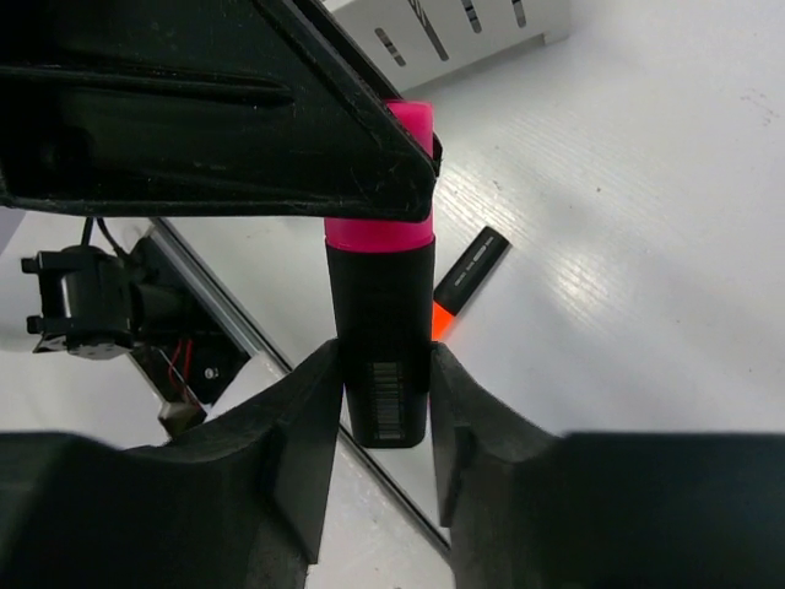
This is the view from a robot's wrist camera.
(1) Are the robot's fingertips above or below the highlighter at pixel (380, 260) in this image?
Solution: Below.
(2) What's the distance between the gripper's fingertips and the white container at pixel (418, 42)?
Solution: 289 mm.
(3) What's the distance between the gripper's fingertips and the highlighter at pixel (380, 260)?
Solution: 41 mm.
